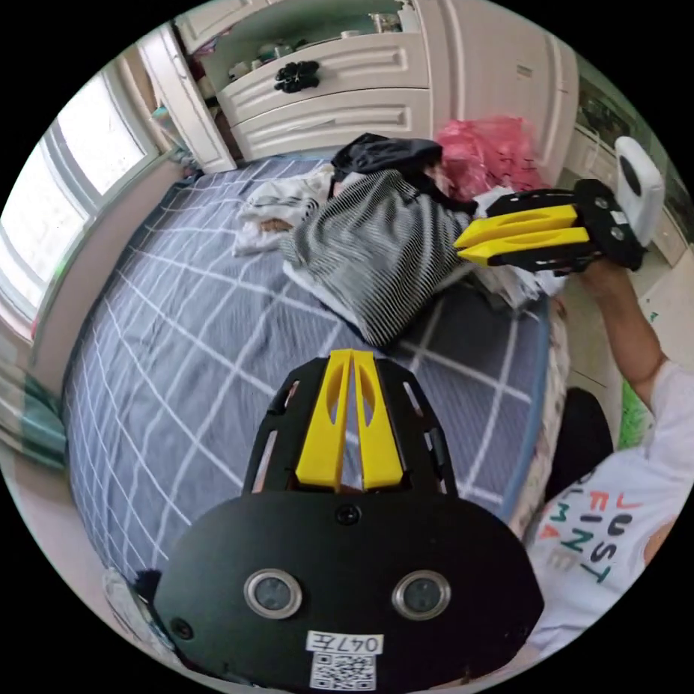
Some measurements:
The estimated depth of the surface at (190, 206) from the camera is 29.6 in.
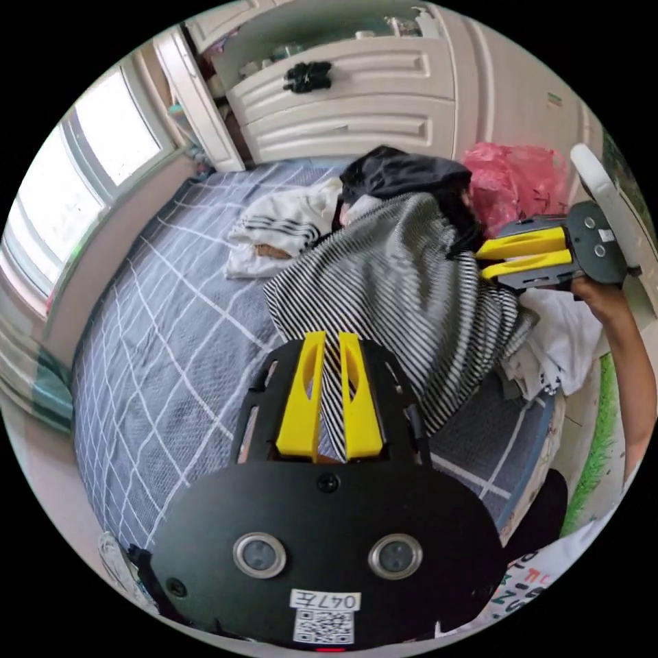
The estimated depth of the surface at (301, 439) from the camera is 2.5 in.
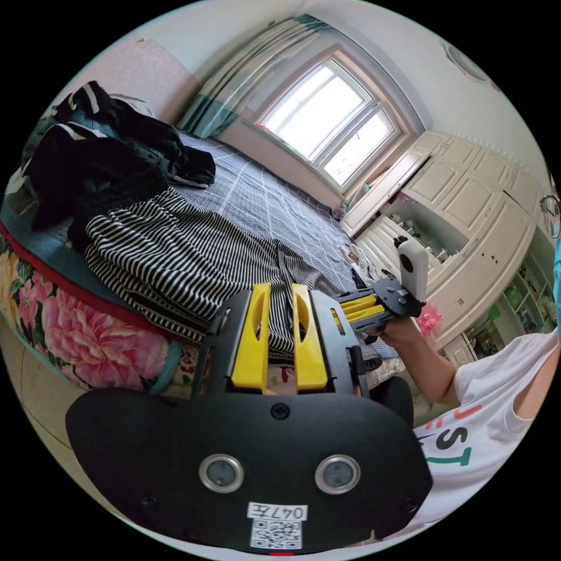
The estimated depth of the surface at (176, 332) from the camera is 5.5 in.
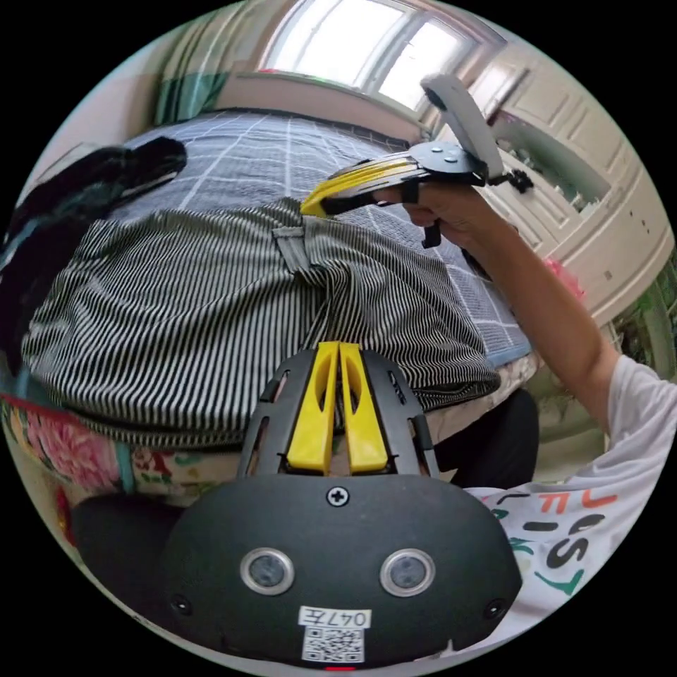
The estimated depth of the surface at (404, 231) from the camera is 17.3 in.
